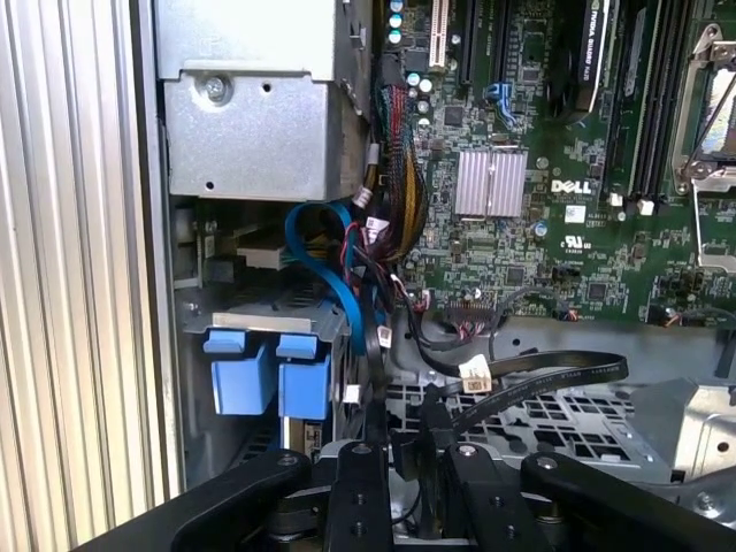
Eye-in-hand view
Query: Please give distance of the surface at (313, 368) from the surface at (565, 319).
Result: around 19.3cm
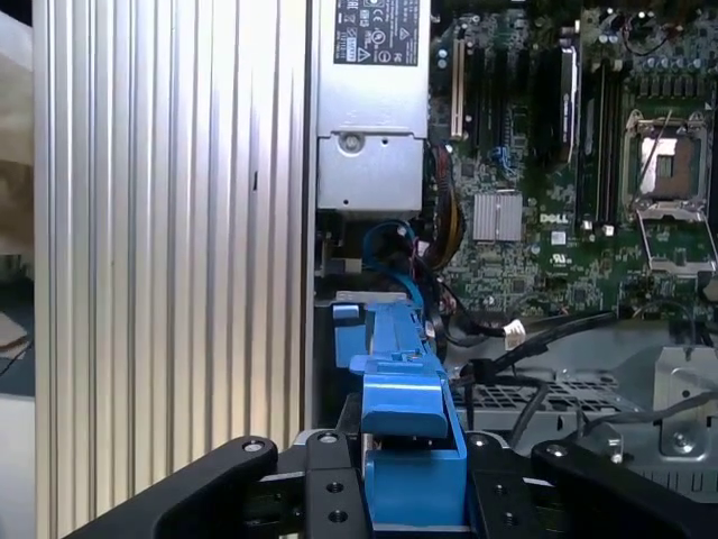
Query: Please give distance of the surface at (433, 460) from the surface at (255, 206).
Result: around 36.7cm
